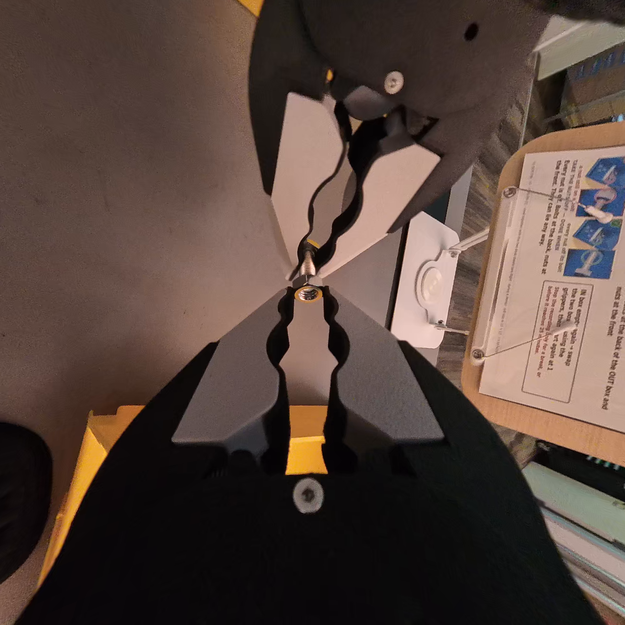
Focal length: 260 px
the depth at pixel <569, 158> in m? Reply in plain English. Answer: The depth is 0.285 meters.
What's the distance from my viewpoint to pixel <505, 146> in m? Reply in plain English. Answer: Somewhere near 2.214 meters.
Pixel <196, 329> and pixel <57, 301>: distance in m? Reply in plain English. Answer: About 0.101 meters.
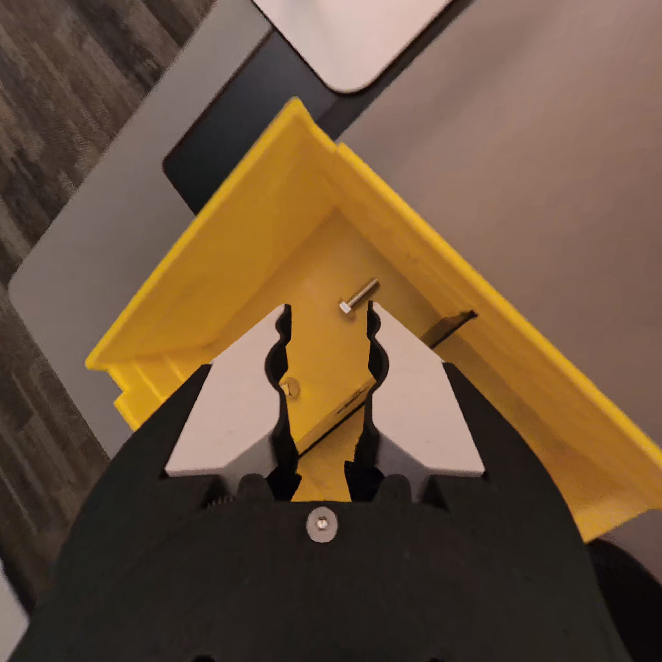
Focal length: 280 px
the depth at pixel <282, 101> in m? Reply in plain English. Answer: The depth is 0.249 meters.
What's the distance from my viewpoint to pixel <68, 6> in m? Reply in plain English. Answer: Somewhere near 1.204 meters.
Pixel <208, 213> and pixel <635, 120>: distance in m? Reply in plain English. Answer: About 0.287 meters.
